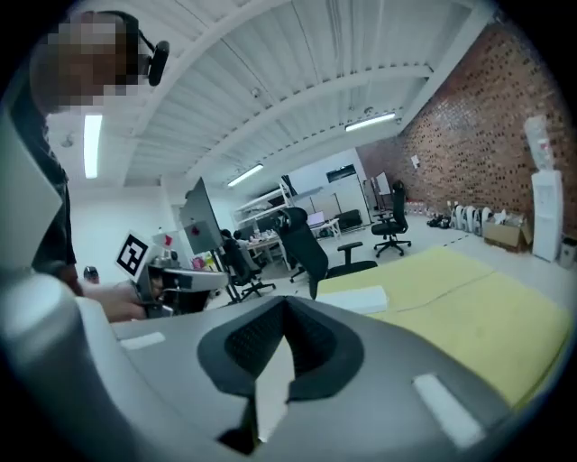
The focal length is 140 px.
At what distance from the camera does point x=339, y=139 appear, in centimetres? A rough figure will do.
around 320 cm
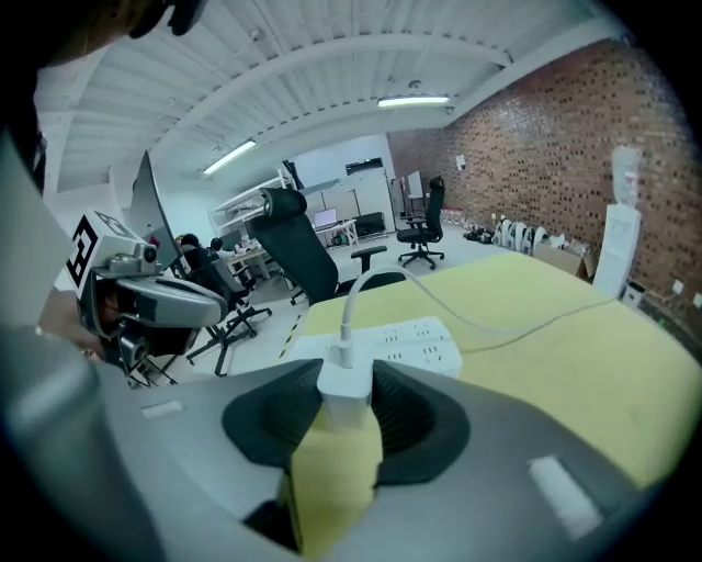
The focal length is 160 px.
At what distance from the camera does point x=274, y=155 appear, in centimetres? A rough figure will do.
around 293 cm
